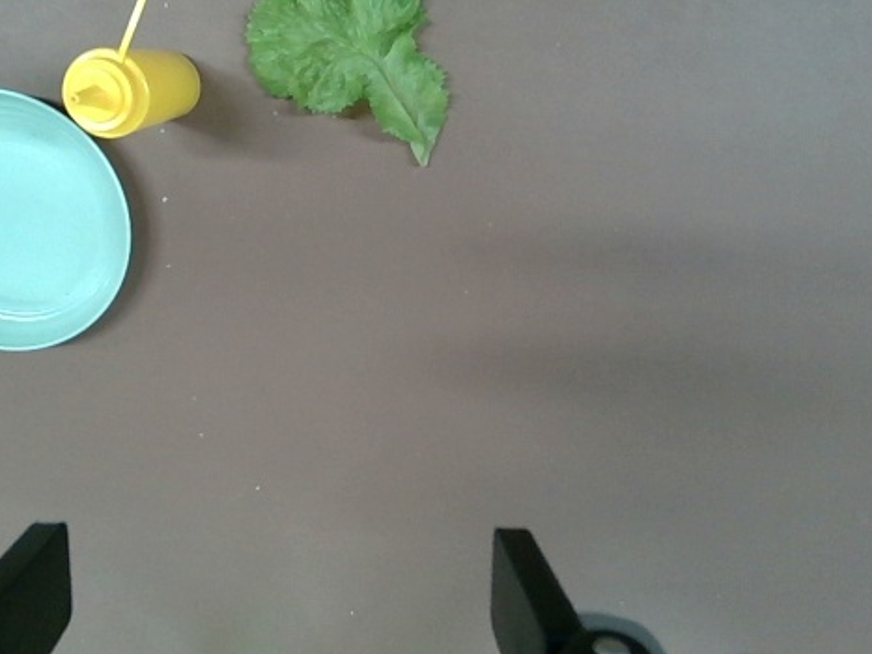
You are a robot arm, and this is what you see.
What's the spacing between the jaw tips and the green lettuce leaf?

Estimated at 16.4 in.

